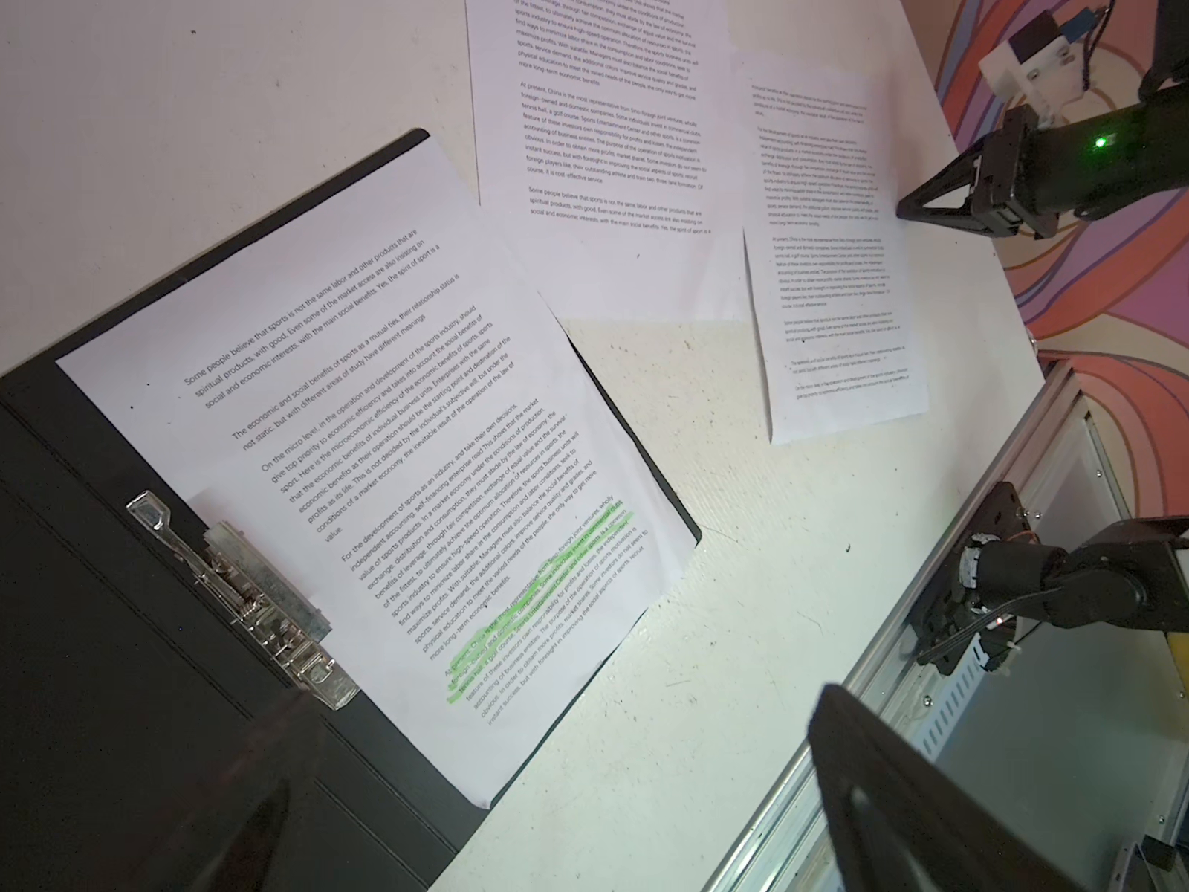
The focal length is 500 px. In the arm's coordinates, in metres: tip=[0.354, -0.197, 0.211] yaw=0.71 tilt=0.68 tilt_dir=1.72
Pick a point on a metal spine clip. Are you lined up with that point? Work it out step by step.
Metal spine clip: pixel (278, 618)
Where the gripper would land if lowered straight down: (407, 573)
Offset right in the image ≈ -0.061 m
Offset up in the image ≈ -0.016 m
Image right, in the arm's axes = (cos(yaw), sin(yaw)) = (cos(0.71), sin(0.71)) = (0.758, 0.652)
Image up, in the arm's axes = (-sin(yaw), cos(yaw)) = (-0.652, 0.758)
Move = offset right × image right + offset up × image up = -0.061 × (0.758, 0.652) + (-0.016) × (-0.652, 0.758) = (-0.036, -0.052) m
Target = tip + move = (0.354, -0.197) + (-0.036, -0.052) = (0.318, -0.249) m
Distance to move = √((-0.036)² + (-0.052)²) = 0.063 m
Lined up (within 0.02 m)? 0.063 ≥ 0.02, so no
